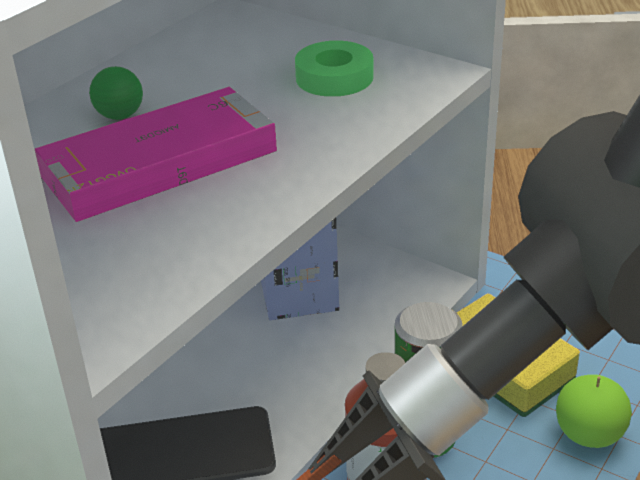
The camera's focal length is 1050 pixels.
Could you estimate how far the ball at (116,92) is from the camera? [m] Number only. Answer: 0.828
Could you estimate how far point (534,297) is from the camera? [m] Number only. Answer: 0.615
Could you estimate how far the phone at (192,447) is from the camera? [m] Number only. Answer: 0.867
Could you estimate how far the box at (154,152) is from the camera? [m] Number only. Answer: 0.764
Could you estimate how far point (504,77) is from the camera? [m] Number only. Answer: 1.296
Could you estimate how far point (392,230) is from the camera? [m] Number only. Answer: 1.079
